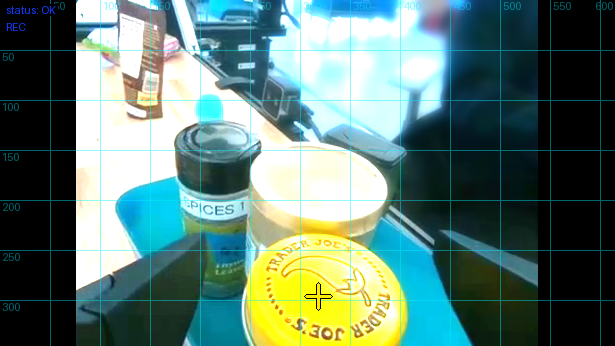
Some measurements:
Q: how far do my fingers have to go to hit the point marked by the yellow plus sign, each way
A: 0.4 cm to the left; 0.4 cm down; 1.9 cm back
